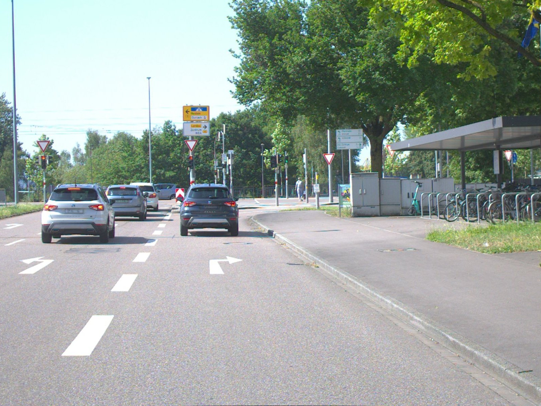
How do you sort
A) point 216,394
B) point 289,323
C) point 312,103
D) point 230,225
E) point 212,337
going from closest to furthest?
1. point 216,394
2. point 212,337
3. point 289,323
4. point 230,225
5. point 312,103

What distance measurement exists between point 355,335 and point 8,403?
183 inches

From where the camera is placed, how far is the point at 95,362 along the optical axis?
395 inches

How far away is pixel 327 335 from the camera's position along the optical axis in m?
11.9

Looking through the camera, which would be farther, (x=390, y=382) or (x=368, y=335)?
(x=368, y=335)

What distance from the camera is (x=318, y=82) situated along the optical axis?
142 feet

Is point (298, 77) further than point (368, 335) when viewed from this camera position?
Yes

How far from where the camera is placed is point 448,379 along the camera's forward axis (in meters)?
9.29

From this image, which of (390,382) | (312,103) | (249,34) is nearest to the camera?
(390,382)

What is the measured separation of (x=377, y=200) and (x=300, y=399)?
34.3 meters

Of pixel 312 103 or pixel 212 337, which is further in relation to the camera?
pixel 312 103

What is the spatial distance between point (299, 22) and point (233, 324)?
108ft

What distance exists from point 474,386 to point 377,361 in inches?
64.4

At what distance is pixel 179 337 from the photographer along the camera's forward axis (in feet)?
38.6

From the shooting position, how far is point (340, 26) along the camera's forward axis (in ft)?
142

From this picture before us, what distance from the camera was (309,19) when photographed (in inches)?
1808

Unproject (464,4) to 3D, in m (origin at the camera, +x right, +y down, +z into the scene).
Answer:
(3.81, -3.87, 22.81)

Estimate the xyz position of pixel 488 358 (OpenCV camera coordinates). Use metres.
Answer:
(1.81, 1.29, 9.67)

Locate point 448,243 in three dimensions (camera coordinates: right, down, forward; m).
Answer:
(3.87, 0.88, 25.21)

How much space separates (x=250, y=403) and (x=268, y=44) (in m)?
36.5

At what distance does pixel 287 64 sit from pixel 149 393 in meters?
36.6

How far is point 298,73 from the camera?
147 feet

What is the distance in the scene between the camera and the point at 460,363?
1017 centimetres
